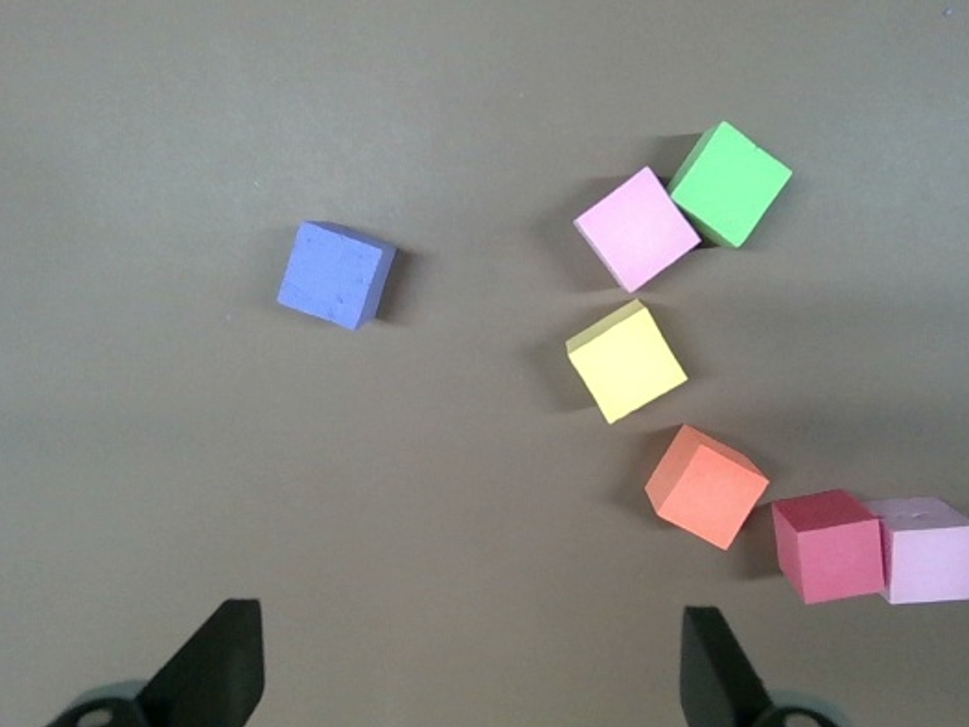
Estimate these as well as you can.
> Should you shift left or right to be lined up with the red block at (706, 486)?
Right.
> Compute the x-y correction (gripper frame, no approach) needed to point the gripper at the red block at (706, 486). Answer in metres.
Right: 0.147 m / down: 0.051 m.
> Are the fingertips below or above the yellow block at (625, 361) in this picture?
Below.
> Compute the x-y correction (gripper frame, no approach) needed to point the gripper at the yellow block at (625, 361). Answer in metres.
Right: 0.085 m / up: 0.041 m.
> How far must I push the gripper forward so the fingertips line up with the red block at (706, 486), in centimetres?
35.2 cm.
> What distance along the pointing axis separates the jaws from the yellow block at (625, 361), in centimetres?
34.2 cm.
